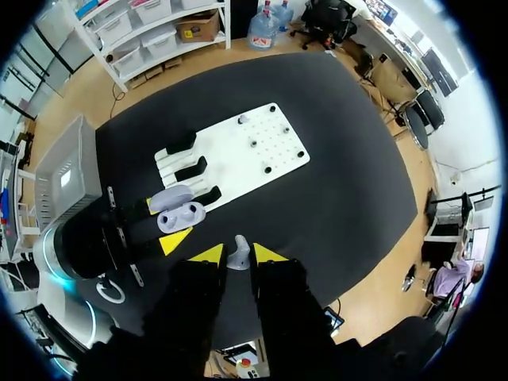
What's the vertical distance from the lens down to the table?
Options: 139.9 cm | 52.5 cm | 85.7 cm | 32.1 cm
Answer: 32.1 cm
